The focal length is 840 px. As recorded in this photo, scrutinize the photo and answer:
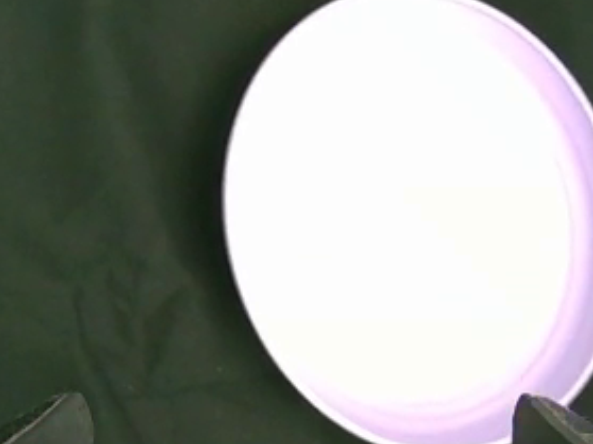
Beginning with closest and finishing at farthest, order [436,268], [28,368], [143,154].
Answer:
[28,368] < [143,154] < [436,268]

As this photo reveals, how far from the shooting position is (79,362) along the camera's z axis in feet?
0.992

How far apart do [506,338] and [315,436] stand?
0.104 metres

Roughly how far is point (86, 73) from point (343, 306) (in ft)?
0.447

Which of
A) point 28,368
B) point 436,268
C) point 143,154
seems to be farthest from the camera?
point 436,268

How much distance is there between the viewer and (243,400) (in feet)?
1.068

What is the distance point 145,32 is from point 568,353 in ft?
0.754

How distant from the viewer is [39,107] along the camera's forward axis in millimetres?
314

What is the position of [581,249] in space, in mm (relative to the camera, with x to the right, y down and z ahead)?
(135, 13, 396)

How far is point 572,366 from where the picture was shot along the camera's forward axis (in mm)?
369

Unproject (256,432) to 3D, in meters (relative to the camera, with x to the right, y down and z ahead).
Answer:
(-0.016, 0.084, 0.325)

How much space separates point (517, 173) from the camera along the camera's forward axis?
395 millimetres

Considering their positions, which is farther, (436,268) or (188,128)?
(436,268)

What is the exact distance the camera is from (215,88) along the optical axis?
0.345 meters

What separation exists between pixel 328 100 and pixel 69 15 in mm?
108

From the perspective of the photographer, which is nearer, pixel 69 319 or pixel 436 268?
pixel 69 319

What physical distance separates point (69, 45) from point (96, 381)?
0.126 m

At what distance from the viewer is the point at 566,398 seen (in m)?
0.357

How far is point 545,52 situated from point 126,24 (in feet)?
0.615

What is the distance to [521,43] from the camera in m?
0.388

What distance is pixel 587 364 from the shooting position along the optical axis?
0.365 metres

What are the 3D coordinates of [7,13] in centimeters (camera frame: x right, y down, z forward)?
(-10.6, -7.5, 31.6)
